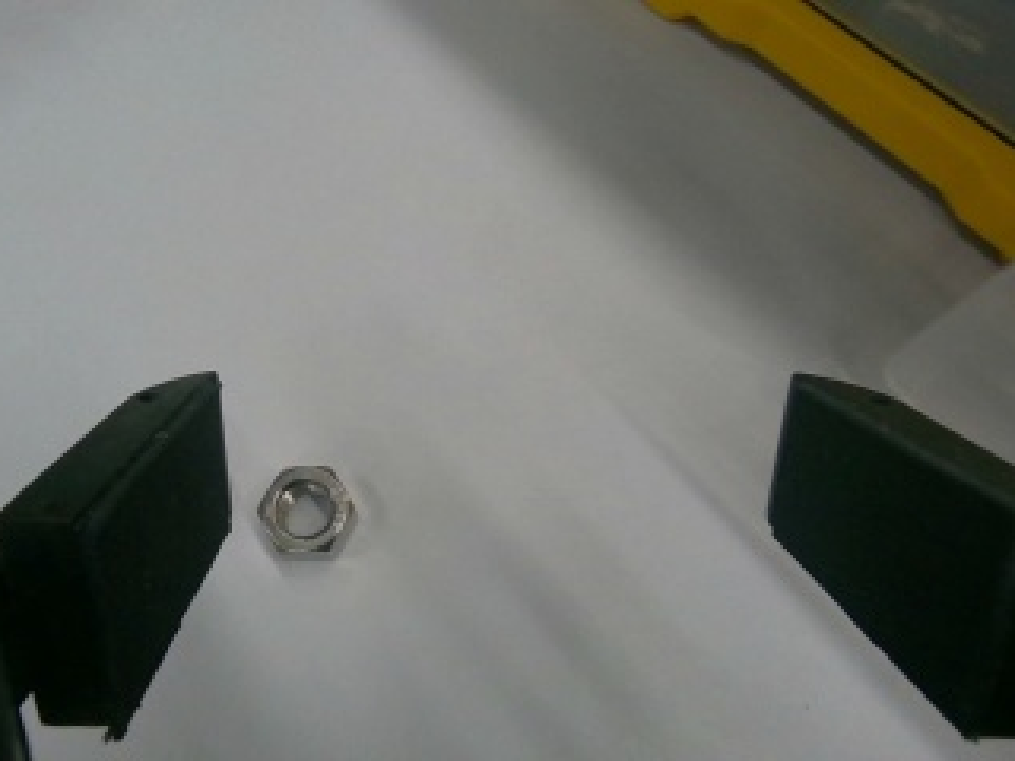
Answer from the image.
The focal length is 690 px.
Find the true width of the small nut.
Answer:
Roughly 2.3 centimeters
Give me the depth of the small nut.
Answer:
Roughly 16.9 centimeters
